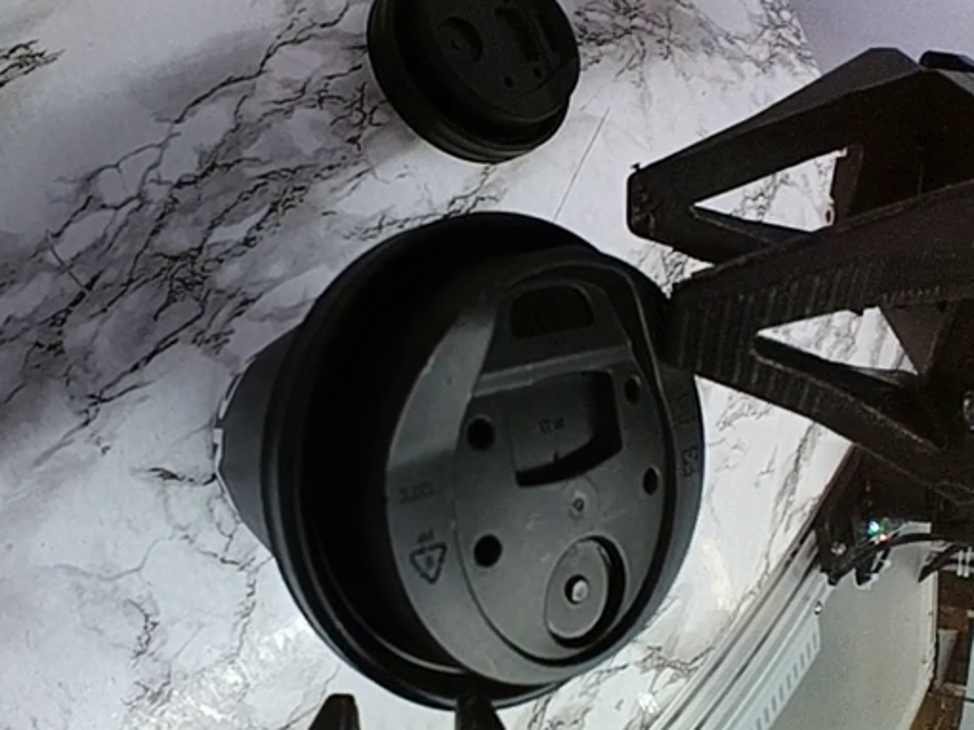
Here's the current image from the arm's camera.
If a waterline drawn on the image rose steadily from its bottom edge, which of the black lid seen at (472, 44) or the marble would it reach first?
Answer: The marble.
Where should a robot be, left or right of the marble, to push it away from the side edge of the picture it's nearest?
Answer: Left.
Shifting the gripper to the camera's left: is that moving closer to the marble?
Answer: Yes.
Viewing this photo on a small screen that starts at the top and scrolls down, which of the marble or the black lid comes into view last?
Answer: The marble.
